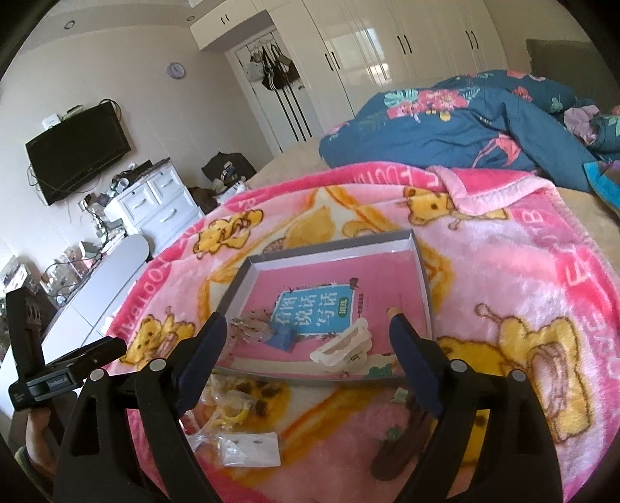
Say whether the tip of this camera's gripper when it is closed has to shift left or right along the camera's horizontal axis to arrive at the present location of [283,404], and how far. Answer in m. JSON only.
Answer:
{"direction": "left", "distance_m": 0.029}

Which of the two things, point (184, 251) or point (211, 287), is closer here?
point (211, 287)

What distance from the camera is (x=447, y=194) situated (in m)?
0.403

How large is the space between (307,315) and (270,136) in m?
3.458

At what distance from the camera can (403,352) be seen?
0.096m

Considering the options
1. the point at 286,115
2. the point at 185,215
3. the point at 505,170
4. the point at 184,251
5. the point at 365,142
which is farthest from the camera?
the point at 286,115

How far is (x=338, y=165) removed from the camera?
0.690 metres

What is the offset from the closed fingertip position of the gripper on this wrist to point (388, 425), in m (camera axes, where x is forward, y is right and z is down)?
(0.026, 0.067, 0.108)

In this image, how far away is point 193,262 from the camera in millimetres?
580

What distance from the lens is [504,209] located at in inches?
12.82

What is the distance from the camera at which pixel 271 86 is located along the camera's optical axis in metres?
2.626

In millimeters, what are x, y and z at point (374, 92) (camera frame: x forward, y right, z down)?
(2002, 690, -1702)

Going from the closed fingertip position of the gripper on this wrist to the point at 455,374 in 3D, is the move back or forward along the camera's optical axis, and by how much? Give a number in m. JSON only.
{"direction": "back", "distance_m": 0.063}

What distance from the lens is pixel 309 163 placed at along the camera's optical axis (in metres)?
1.047

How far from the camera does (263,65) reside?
242.0 cm

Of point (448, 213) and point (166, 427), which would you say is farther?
point (448, 213)

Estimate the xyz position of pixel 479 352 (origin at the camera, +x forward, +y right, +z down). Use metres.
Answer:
(0.188, 0.182, 0.104)

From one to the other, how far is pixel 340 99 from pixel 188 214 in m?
1.935

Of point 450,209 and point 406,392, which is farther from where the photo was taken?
point 450,209

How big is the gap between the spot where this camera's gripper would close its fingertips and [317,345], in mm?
176

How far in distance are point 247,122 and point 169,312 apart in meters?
3.108

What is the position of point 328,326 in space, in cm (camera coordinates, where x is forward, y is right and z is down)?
(30.3, 2.6, 9.5)

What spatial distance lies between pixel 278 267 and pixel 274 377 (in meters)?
0.241

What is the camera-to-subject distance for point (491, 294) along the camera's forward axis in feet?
0.757

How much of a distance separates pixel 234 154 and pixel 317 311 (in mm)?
2294

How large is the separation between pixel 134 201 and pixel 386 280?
1.489 m

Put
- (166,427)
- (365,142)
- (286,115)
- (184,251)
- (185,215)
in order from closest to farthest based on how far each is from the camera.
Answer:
(166,427) < (365,142) < (184,251) < (185,215) < (286,115)
